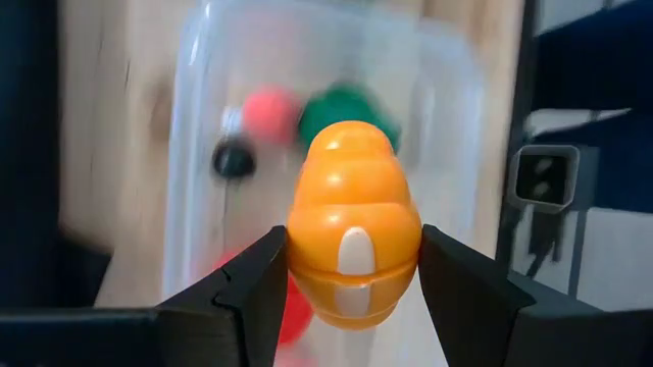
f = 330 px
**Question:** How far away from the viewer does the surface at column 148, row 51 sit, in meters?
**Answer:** 0.174m.

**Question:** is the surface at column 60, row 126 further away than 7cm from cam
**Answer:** Yes.

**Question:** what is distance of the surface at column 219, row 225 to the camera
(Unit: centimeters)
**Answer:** 19.3cm.

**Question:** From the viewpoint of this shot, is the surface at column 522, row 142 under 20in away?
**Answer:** Yes.

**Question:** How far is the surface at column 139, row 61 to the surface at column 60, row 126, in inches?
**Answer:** 2.0in.

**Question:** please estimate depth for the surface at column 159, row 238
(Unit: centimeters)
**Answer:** 18.2cm.

